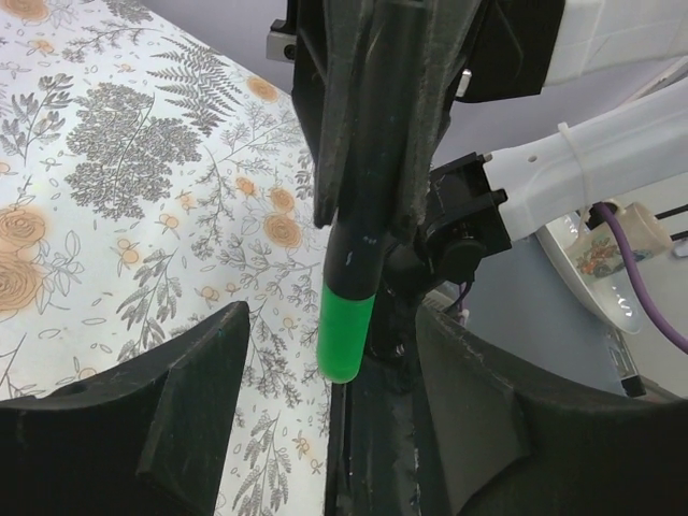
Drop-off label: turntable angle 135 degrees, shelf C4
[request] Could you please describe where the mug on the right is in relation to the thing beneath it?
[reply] The mug is lying in a pale dish.
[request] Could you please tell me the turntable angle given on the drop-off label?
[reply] The turntable angle on the label is 135 degrees.
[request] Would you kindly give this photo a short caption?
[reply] Robot grippers near a floral-patterned surface
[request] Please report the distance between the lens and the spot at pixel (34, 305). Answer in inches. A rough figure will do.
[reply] 10 in.
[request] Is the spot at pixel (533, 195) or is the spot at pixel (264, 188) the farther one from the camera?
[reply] The spot at pixel (264, 188).
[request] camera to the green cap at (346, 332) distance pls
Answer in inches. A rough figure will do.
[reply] 5 in.
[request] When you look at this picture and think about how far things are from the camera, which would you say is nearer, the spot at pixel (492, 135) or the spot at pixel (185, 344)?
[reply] The spot at pixel (185, 344).
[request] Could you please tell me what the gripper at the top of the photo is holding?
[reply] A dark stick with a green end
